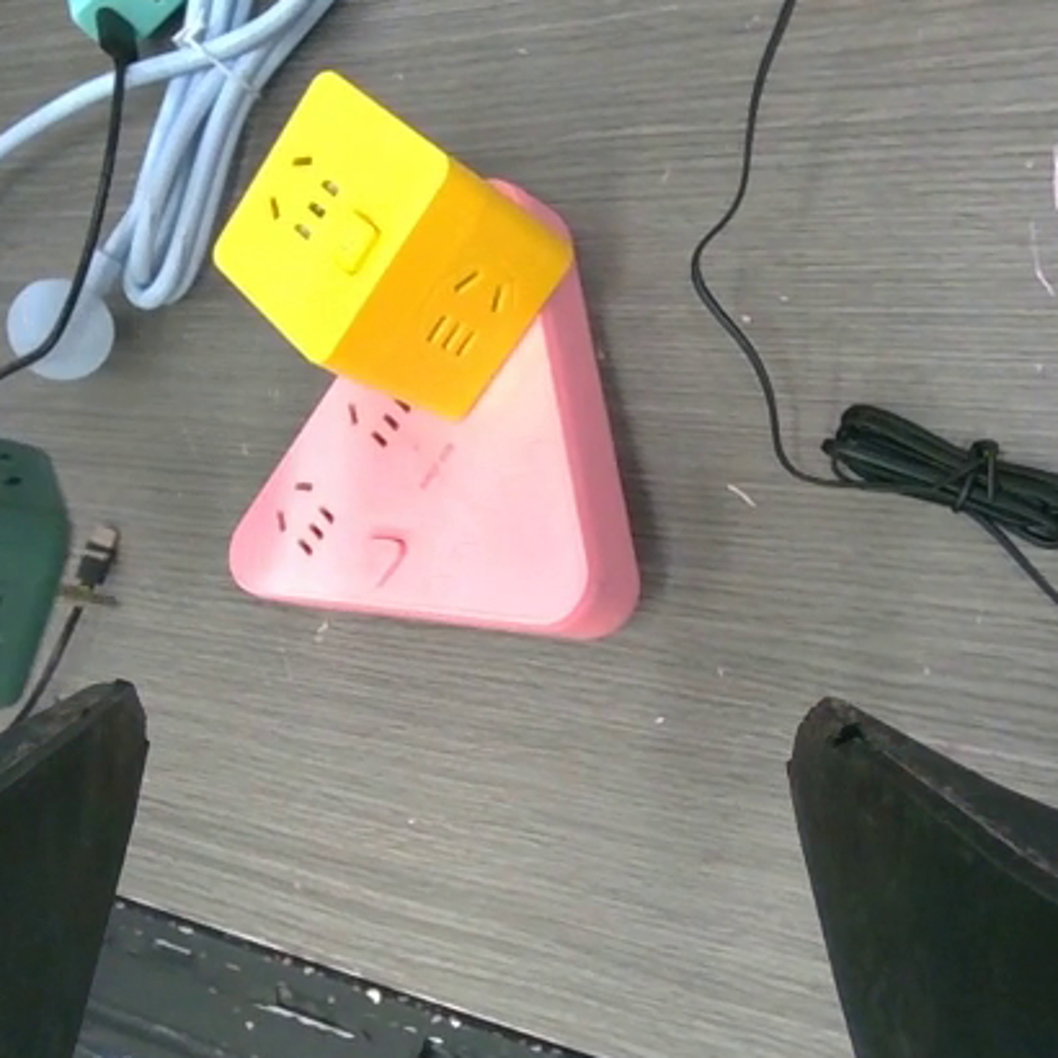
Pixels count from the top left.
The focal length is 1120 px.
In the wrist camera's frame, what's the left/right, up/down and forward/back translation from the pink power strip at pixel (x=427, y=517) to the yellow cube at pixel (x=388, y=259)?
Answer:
0.006 metres left; 0.057 metres up; 0.059 metres back
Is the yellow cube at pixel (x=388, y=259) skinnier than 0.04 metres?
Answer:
no
